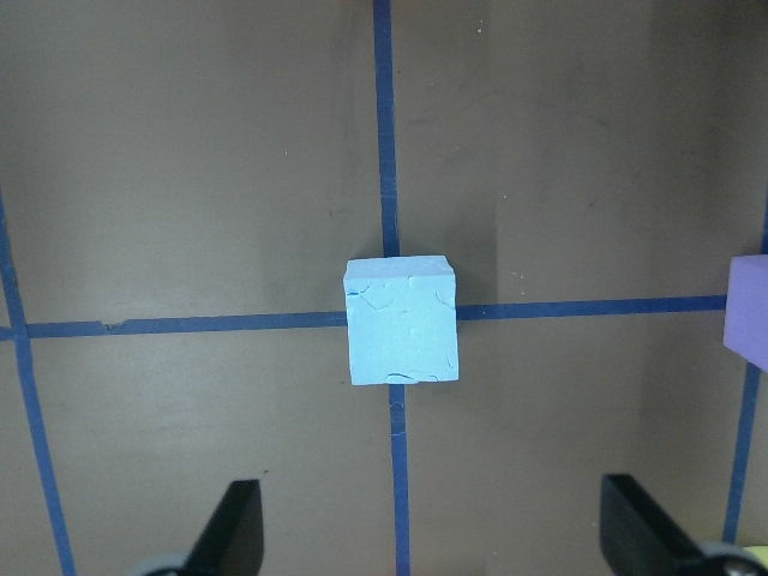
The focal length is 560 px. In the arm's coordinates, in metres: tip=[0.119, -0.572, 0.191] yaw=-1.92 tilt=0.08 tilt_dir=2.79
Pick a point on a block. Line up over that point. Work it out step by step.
Block: at (401, 299)
Where the gripper would land: (409, 343)
Gap right in the picture ≈ -0.004 m
Gap up in the picture ≈ 0.024 m
Picture right, in the arm's axes = (cos(yaw), sin(yaw)) = (cos(-1.92), sin(-1.92)) = (-0.342, -0.940)
Picture up, in the arm's axes = (-sin(yaw), cos(yaw)) = (0.940, -0.342)
Move = gap right × picture right + gap up × picture up = -0.004 × (-0.342, -0.940) + 0.024 × (0.940, -0.342) = (0.024, -0.004) m
Goal = tip + move = (0.119, -0.572) + (0.024, -0.004) = (0.143, -0.576) m
Length of the move = √(0.024² + (-0.004)²) = 0.024 m
Lined up to begin with (within 0.02 m)? 0.024 ≥ 0.02, so no
